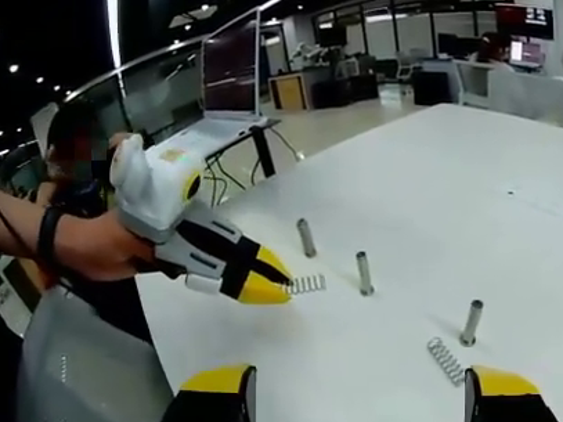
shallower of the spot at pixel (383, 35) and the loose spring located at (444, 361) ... the loose spring located at (444, 361)
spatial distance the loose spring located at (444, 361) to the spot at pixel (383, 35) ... 637.1 centimeters
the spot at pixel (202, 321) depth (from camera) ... 36.4 centimeters
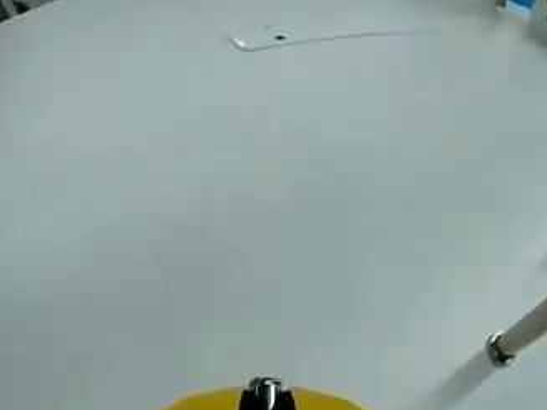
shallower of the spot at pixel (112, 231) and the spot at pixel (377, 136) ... the spot at pixel (112, 231)
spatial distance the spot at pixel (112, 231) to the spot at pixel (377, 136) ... 17.6 centimeters
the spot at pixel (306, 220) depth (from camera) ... 17.9 centimeters
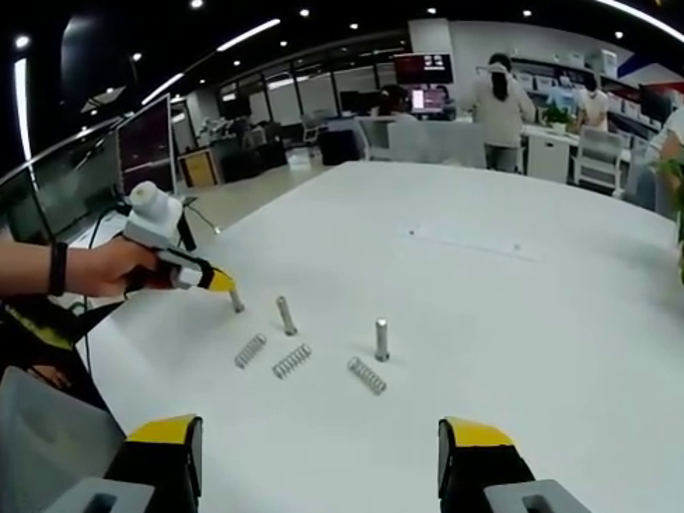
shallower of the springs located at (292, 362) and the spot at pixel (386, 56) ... the springs located at (292, 362)
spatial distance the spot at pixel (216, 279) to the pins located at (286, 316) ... 11.4 centimeters
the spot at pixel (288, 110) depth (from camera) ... 571.7 centimeters
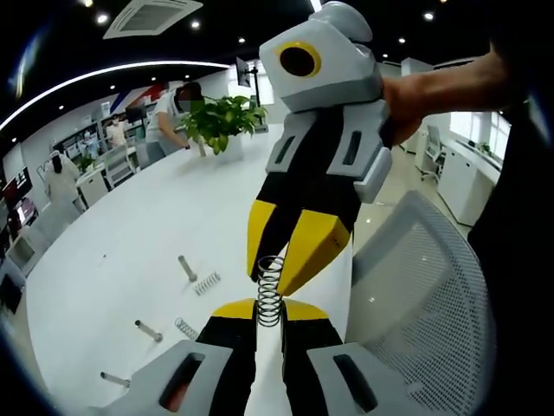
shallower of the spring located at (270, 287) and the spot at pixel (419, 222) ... the spring located at (270, 287)
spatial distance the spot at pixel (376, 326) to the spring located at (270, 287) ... 24.4 centimeters
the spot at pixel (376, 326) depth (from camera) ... 21.7 centimeters
